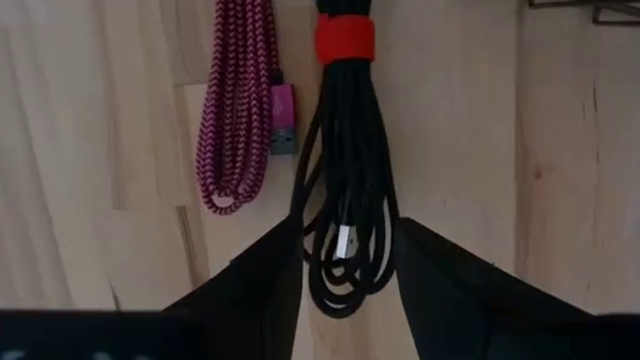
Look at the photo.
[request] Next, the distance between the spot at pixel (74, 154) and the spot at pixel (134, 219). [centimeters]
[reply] 3.8
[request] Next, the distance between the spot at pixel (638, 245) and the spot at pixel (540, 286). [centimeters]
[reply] 4.4
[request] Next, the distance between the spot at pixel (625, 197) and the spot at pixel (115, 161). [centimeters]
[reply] 21.9
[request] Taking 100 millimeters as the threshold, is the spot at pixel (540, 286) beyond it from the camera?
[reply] yes
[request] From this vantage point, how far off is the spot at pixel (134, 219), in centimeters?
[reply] 17.8
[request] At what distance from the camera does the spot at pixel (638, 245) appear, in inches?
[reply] 6.7
